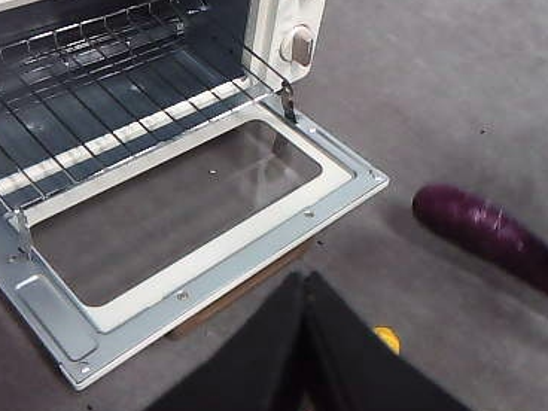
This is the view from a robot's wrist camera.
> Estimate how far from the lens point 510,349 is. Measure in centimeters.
Its depth is about 52.0 cm.
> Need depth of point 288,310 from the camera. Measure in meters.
The depth is 0.112 m.
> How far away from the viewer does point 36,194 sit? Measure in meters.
Looks like 0.507 m.
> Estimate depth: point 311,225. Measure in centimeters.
The camera is 51.5 cm from point 311,225.
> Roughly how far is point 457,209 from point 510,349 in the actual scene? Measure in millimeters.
Best guess: 115 mm.
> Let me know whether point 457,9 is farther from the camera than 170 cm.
nope
